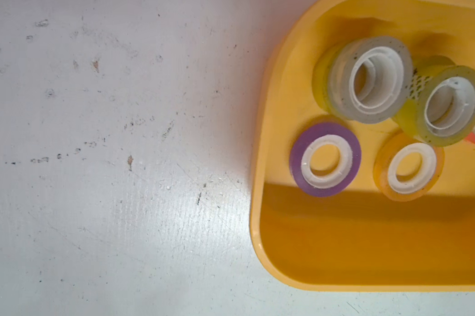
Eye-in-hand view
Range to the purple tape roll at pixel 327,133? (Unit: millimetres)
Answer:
213
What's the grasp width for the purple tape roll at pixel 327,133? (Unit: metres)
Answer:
0.052
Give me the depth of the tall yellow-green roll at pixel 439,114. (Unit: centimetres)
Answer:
20.8
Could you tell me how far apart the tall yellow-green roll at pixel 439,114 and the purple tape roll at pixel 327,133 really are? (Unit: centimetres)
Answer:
7.6
